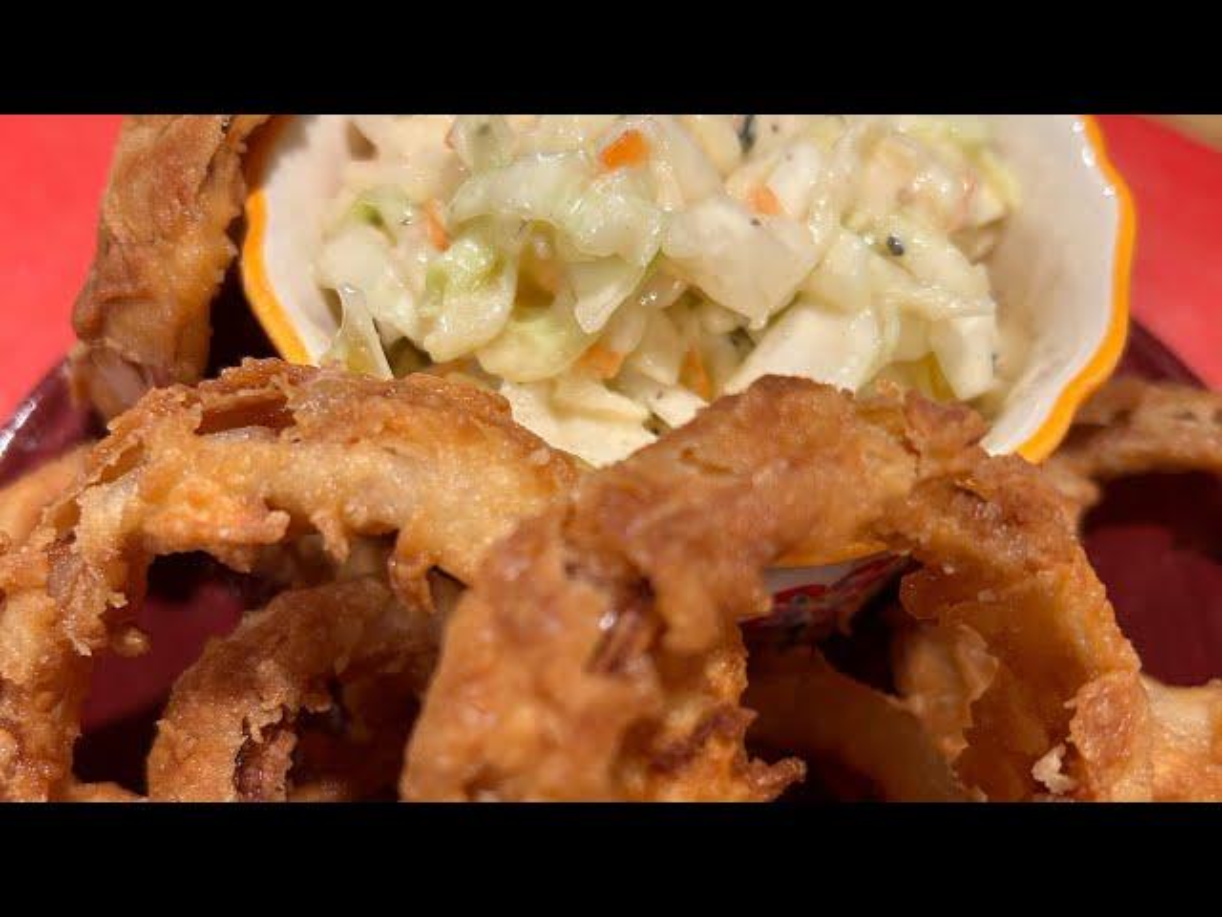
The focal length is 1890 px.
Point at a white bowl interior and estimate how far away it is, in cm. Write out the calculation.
Position in the image: (1026, 253)
Edge pixels: (270, 218), (1112, 264)
Size in the image = √((1112 - 270)² + (264 - 218)²) = 843 px
Actual size ≈ 8.5 cm
Depth = focal length · actual size / size in the image = 1890 · 8.5 / 843 = 19.1 cm
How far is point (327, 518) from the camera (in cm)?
14.2
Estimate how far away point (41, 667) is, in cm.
15.1
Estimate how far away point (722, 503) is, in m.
0.130
